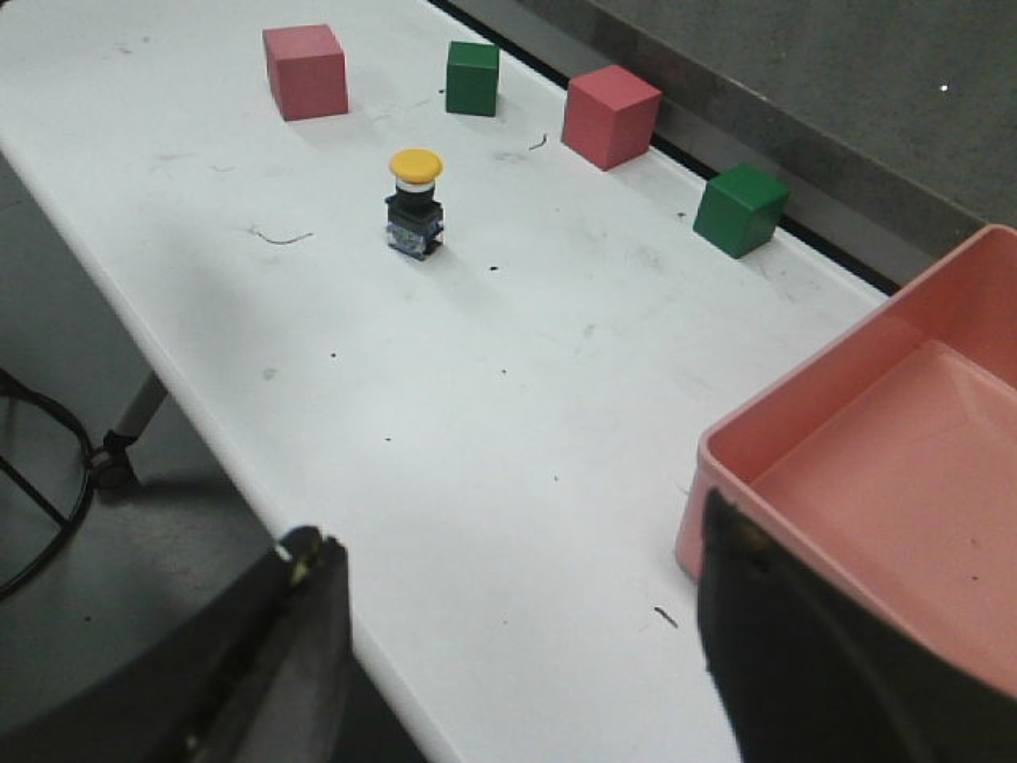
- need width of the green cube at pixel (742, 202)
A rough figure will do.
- 6 cm
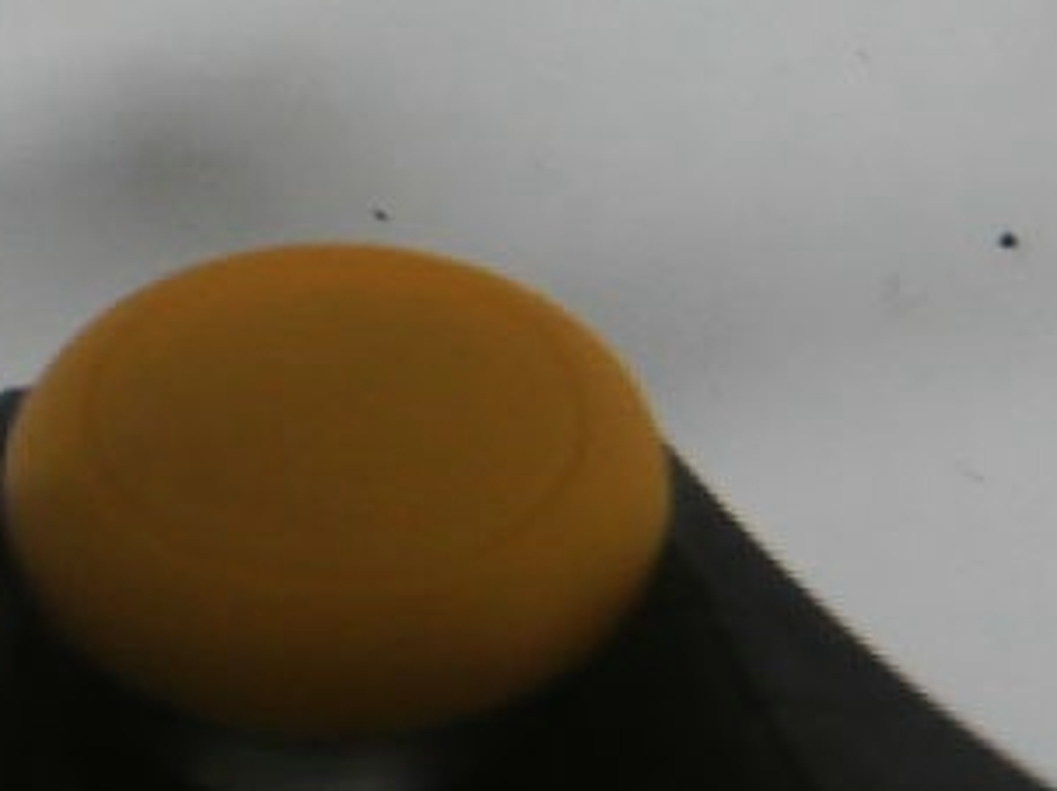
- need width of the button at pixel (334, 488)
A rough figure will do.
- 4 cm
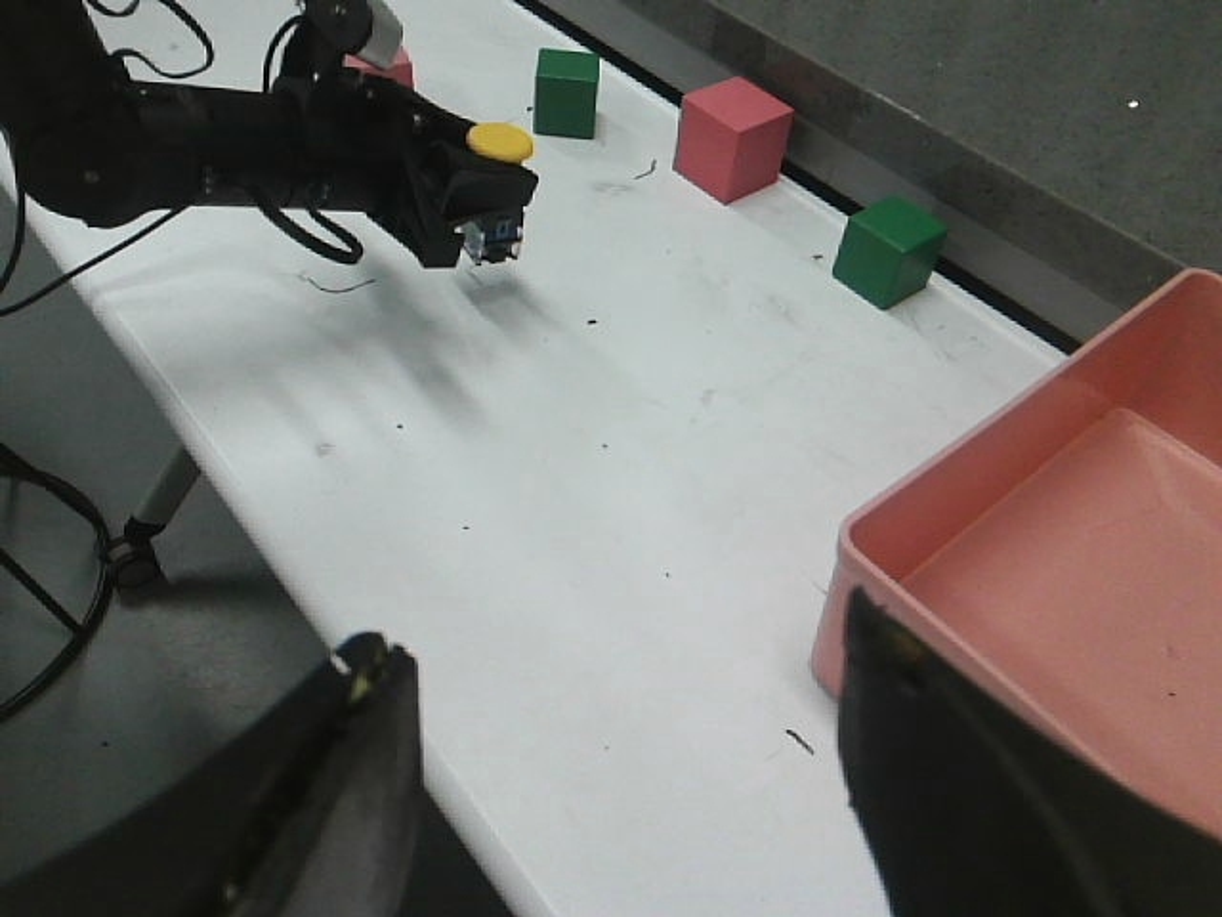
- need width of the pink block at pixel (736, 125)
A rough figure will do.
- 8 cm
